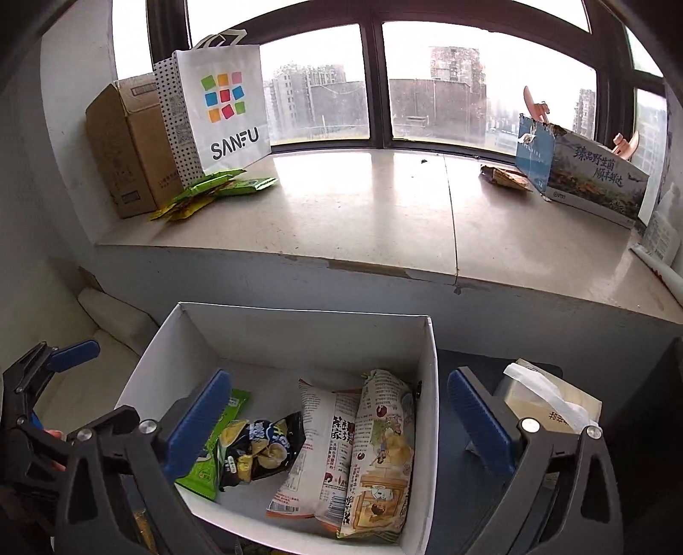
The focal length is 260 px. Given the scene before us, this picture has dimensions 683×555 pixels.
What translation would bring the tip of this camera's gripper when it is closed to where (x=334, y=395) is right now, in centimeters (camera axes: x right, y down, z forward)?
(-0.4, 7.1, 14.0)

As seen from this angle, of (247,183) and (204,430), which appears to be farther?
(247,183)

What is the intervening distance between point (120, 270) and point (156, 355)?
497mm

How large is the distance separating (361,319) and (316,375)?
0.112m

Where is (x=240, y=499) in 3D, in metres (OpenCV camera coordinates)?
(-0.105, 0.222, 0.207)

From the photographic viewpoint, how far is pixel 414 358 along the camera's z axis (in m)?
0.259

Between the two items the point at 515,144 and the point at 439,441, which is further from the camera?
the point at 515,144

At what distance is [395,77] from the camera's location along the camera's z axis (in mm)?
522

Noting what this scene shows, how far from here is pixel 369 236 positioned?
315 mm

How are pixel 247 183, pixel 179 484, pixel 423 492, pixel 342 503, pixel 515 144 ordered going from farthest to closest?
1. pixel 515 144
2. pixel 247 183
3. pixel 179 484
4. pixel 342 503
5. pixel 423 492

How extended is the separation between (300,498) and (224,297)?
0.331 metres

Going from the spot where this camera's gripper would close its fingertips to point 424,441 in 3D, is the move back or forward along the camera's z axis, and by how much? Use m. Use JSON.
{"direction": "forward", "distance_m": 0.041}

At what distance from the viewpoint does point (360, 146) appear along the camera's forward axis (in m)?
0.679

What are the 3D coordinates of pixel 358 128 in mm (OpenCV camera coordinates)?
(66, -498, 670)

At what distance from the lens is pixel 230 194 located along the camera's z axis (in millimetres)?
490

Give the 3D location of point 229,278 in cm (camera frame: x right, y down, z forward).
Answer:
(-16.2, -2.5, 37.3)

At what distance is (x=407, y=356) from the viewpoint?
0.260 metres

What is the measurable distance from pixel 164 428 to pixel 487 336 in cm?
33.0

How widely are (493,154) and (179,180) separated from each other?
2.858ft

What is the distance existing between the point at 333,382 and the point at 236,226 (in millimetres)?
274

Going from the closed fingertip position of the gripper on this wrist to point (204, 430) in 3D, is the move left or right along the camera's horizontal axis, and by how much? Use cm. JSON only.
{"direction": "left", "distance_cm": 5.0}

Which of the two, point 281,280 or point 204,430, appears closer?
point 204,430

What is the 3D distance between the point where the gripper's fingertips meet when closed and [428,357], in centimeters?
11.5

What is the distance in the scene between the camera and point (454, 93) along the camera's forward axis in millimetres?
500

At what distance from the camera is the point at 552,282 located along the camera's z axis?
0.731 ft

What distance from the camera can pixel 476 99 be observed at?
0.488 m

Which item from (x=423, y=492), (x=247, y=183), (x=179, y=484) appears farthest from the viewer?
(x=247, y=183)
